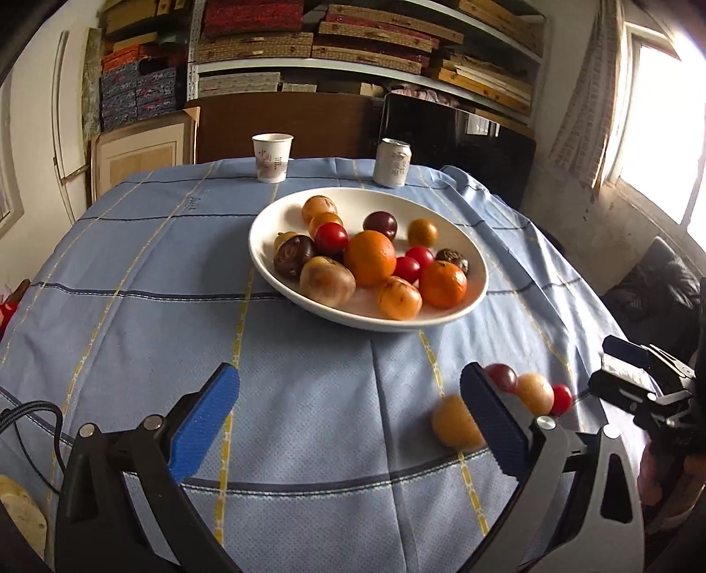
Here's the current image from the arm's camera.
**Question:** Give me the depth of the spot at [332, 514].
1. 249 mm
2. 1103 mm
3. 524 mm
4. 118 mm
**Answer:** 4

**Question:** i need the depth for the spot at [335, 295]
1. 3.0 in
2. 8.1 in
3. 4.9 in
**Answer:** 2

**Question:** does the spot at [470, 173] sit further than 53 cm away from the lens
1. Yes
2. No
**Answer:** 1

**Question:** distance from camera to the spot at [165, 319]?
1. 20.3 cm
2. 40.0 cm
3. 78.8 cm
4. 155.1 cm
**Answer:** 1

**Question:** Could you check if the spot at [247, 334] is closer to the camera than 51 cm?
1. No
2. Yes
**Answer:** 2

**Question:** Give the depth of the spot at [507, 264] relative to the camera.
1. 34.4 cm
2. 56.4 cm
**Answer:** 1

